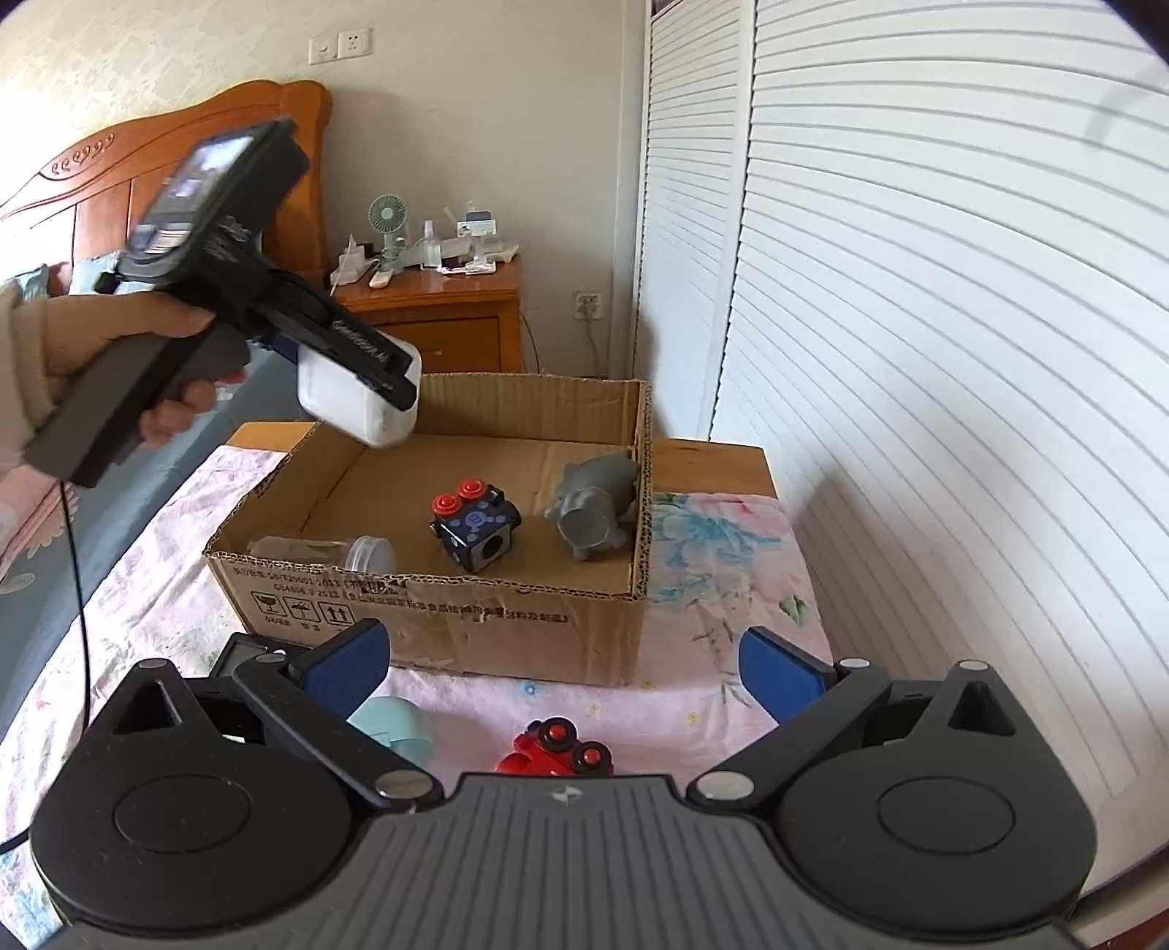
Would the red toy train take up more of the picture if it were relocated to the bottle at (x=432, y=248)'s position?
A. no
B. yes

A.

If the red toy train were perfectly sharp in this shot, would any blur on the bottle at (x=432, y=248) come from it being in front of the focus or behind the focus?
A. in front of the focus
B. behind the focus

B.

